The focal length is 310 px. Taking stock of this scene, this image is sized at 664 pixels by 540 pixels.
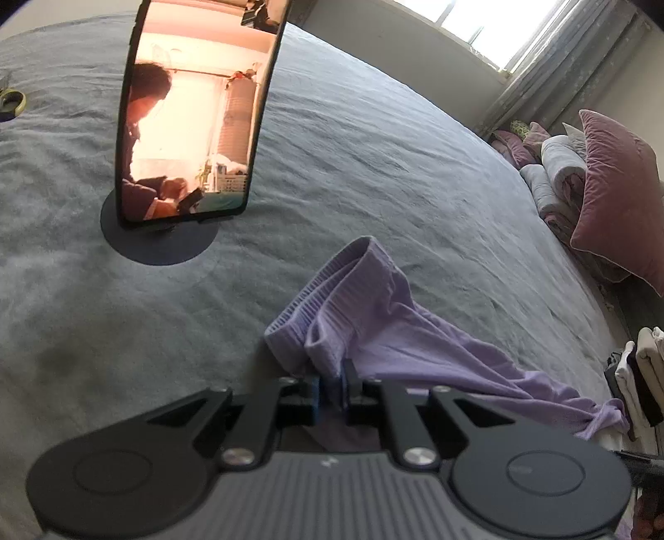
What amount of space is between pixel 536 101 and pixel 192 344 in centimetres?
258.7

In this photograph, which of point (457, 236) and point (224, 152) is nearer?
point (224, 152)

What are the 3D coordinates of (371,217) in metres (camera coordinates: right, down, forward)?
(0.040, -0.072, 0.289)

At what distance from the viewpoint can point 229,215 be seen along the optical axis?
6.41 inches

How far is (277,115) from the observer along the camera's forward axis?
33.7 centimetres

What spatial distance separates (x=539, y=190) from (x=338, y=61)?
88.1 centimetres

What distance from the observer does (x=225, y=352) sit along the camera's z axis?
0.150 metres

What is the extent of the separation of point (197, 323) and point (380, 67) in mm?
2492

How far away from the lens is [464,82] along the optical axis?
1784 mm

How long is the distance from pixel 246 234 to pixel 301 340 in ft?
0.303

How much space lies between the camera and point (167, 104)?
0.341 feet

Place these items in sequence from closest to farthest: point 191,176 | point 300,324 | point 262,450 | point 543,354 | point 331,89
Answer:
point 262,450, point 191,176, point 300,324, point 543,354, point 331,89

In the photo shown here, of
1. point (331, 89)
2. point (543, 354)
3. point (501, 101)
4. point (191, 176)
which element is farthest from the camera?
point (501, 101)

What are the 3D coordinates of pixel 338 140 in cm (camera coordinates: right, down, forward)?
(1.2, -19.8, 37.0)

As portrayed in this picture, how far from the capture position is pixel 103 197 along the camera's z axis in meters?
0.163

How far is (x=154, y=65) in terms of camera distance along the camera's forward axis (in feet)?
0.289

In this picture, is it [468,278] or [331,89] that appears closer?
[468,278]

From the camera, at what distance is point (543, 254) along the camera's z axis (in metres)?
0.577

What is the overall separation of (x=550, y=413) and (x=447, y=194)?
35.2cm

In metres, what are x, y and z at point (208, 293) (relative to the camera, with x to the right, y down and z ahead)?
(-0.069, 0.000, 0.167)

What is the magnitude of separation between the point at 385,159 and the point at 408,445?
0.410 metres

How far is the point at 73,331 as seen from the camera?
4.43 inches

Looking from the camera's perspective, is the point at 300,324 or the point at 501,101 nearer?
the point at 300,324
